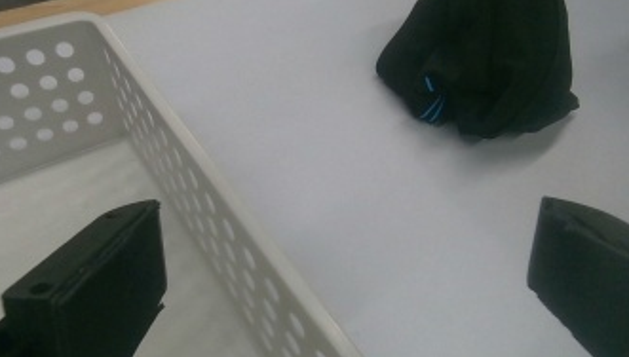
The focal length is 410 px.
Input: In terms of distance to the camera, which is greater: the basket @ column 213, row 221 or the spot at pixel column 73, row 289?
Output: basket @ column 213, row 221
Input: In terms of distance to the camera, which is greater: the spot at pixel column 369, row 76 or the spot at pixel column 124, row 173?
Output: spot at pixel column 369, row 76
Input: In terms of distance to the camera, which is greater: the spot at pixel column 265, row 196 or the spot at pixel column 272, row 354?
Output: spot at pixel column 265, row 196
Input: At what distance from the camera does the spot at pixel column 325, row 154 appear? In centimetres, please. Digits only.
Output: 28.2
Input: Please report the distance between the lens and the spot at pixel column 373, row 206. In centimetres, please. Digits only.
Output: 25.7
